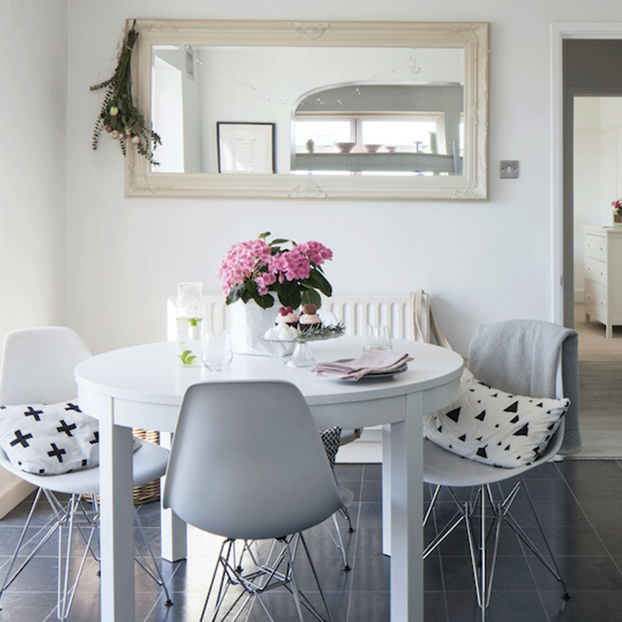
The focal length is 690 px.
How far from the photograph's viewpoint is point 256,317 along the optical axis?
2.21m

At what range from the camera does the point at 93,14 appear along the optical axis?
141 inches

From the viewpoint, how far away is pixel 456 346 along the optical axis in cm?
370

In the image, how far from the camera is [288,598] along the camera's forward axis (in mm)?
2197

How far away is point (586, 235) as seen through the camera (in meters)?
8.03

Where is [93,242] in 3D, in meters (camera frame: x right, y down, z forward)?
(-1.15, -0.36, 3.66)

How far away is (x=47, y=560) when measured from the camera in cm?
247

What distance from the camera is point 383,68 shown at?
3.56 m

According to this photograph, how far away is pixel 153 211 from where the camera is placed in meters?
3.65

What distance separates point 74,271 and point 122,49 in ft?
3.82

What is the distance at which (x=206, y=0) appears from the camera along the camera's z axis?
3.56 meters

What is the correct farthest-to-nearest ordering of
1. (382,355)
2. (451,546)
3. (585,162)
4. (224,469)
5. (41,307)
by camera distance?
1. (585,162)
2. (41,307)
3. (451,546)
4. (382,355)
5. (224,469)

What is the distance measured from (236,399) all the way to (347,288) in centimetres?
223

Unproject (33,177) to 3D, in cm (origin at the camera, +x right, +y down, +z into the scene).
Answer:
(-129, -62, 322)

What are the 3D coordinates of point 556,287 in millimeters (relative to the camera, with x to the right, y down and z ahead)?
(1282, -123, 3627)

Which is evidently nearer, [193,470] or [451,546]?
[193,470]

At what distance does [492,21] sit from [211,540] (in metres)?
2.86

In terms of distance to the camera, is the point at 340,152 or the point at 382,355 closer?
the point at 382,355

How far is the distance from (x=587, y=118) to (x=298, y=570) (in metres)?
8.72

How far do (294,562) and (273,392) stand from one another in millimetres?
1166

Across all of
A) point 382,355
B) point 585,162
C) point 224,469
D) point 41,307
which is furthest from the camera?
point 585,162

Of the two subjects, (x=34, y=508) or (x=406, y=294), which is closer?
(x=34, y=508)

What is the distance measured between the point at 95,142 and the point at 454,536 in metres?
2.57
